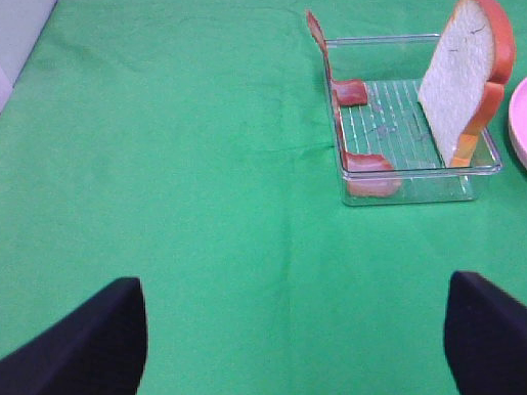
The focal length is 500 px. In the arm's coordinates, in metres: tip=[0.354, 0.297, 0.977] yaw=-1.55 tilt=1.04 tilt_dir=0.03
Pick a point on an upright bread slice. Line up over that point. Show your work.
Upright bread slice: at (468, 66)
Going straight down, the gripper lands: below the picture
Offset right in the picture ≈ 0.148 m
Offset up in the picture ≈ 0.287 m
Picture right, in the arm's axes = (cos(yaw), sin(yaw)) = (cos(-1.55), sin(-1.55)) = (0.021, -1.000)
Picture up, in the arm's axes = (-sin(yaw), cos(yaw)) = (1.000, 0.021)
Move = offset right × picture right + offset up × picture up = 0.148 × (0.021, -1.000) + 0.287 × (1.000, 0.021) = (0.290, -0.142) m
Target = tip + move = (0.354, 0.297) + (0.290, -0.142) = (0.644, 0.155) m
Length of the move = √(0.290² + (-0.142)²) = 0.323 m
Lined up before moving (within 0.02 m)? 0.323 ≥ 0.02, so no
